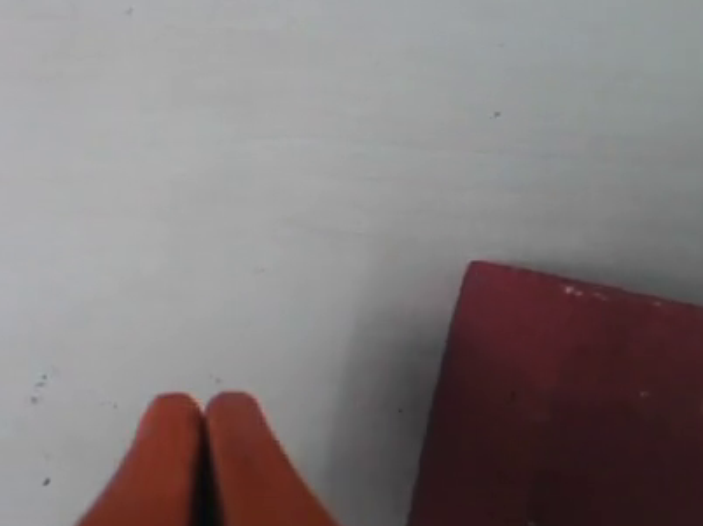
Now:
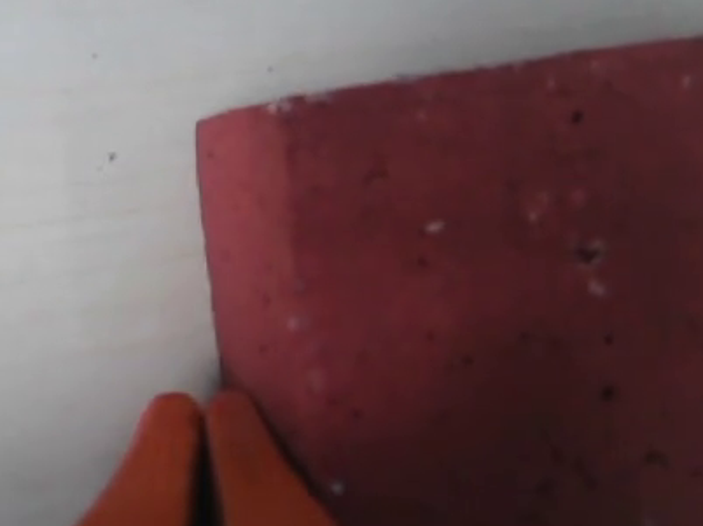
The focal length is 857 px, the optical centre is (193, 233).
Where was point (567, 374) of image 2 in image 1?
out of view
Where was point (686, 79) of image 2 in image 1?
out of view
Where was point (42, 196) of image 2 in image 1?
[453, 147]
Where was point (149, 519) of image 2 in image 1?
on the gripper
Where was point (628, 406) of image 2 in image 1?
out of view
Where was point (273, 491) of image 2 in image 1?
on the gripper
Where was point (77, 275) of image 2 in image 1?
[462, 204]
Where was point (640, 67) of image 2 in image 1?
out of view
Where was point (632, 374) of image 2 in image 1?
out of view
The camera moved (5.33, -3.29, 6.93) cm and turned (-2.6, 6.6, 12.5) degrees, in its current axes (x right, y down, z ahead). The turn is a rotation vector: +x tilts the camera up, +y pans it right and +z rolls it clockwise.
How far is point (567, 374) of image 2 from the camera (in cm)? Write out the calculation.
Match in image 1: out of view, so can't triangulate
Depth by eye ≈ 9.6 cm
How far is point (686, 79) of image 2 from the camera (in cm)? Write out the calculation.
Match in image 1: out of view, so can't triangulate
Depth by eye ≈ 9.9 cm
